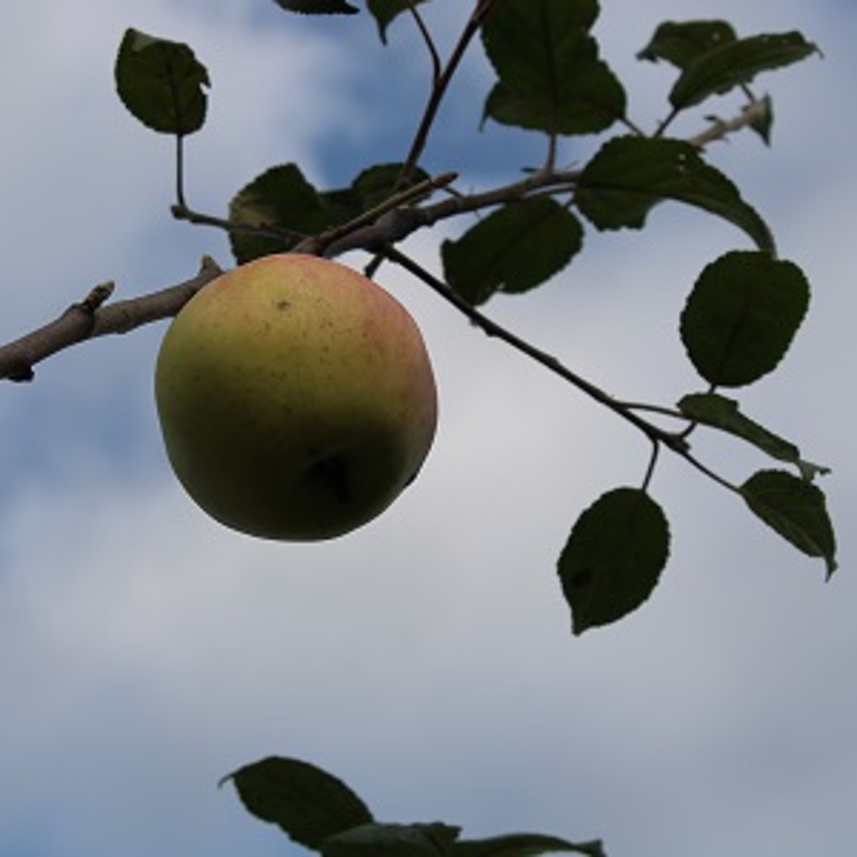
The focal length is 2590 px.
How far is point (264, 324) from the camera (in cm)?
64.3
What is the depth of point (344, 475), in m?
0.661
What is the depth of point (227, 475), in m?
0.656
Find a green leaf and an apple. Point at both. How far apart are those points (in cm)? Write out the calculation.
Green leaf: at (661, 181), depth ≈ 74.7 cm
Apple: at (295, 398), depth ≈ 64.1 cm
Gap across the image ≈ 12.0 cm
Depth gap = 74.7 − 64.1 = 10.6 cm
Distance = √(gap across the image² + depth gap²) = √(12.0² + 10.6²) = 16.0 cm
